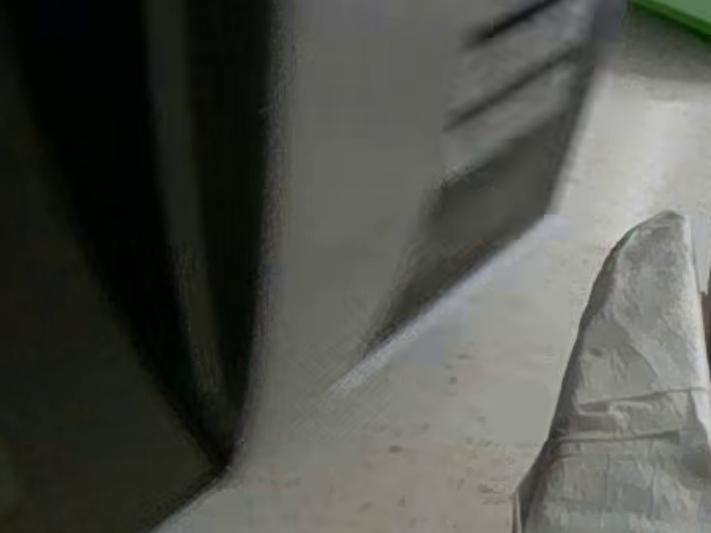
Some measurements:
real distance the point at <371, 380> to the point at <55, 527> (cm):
8.2
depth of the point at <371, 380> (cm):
27.5
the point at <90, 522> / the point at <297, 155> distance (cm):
14.1
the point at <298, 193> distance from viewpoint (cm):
13.2
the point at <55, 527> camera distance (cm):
23.6
